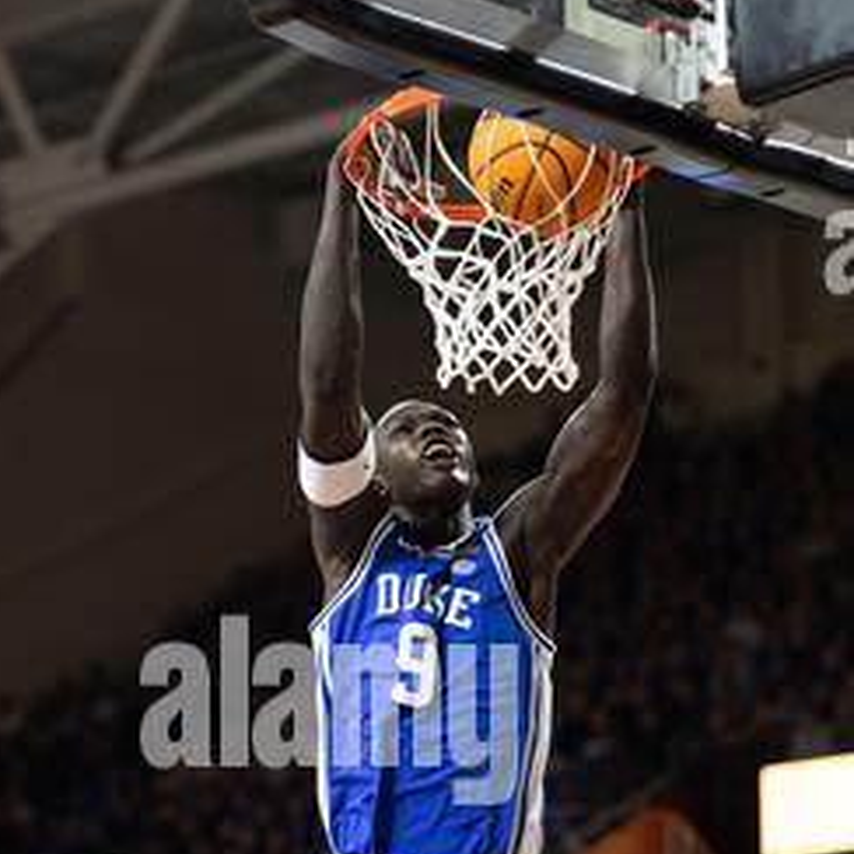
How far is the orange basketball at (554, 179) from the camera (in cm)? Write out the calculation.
Endpoints: (469, 138), (614, 191)
Actual size ≈ 34.9 cm
Apparent size = √((614 − 469)² + (191 − 138)²) = 154 px
Focal length ≈ 3360 px
Depth = focal length × actual size / apparent size = 3360 × 34.9 / 154 = 761.5 cm
